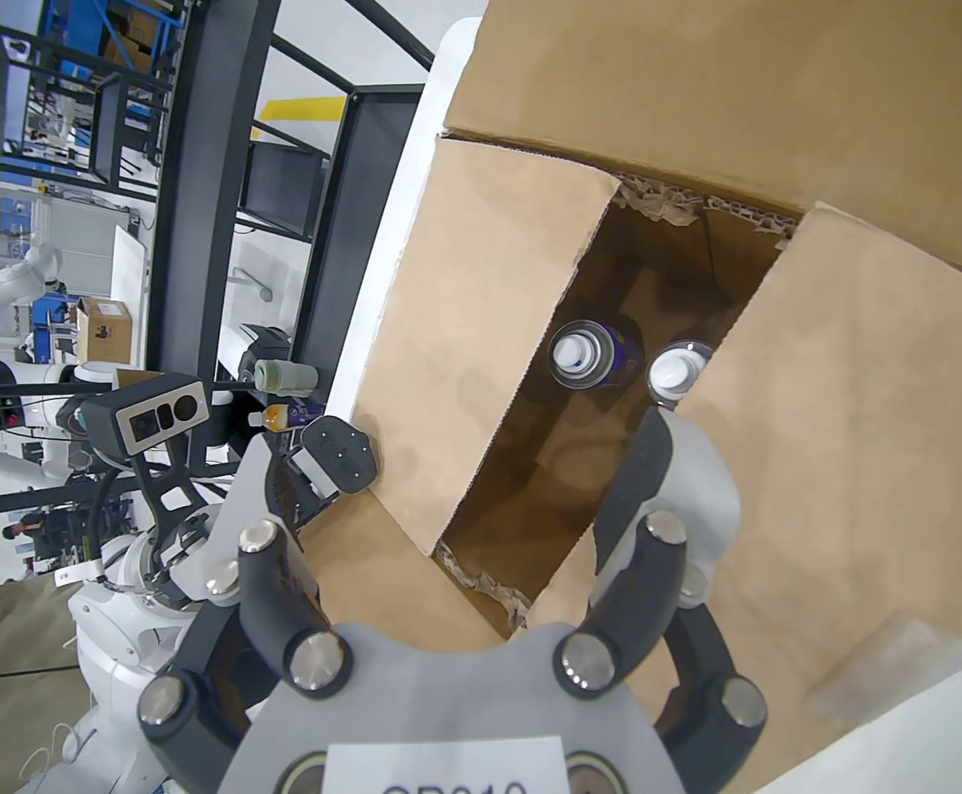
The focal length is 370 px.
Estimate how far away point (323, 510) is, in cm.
27.0
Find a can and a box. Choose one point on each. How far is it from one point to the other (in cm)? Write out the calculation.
Can: pixel (588, 353), depth ≈ 21.9 cm
Box: pixel (464, 302), depth ≈ 21.1 cm
Offset across the image ≈ 8.0 cm
Depth offset = 21.9 − 21.1 = 0.8 cm
Straight-line distance = √(offset across the image² + depth offset²) = √(8.0² + 0.8²) = 8.0 cm
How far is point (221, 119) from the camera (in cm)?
47.6
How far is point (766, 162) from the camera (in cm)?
12.4
